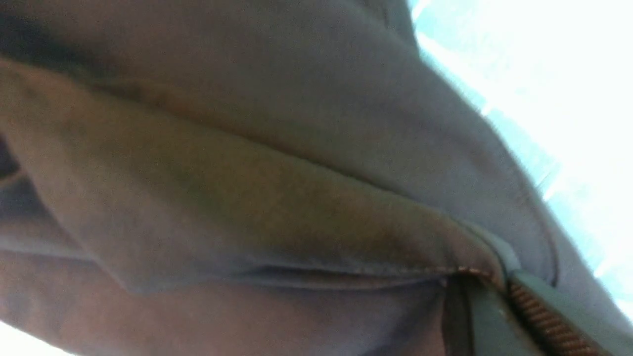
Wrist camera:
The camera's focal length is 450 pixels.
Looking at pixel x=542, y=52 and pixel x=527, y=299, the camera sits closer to pixel x=527, y=299.
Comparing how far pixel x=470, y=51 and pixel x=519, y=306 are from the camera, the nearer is pixel x=519, y=306.
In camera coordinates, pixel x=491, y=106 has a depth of 0.20 metres.
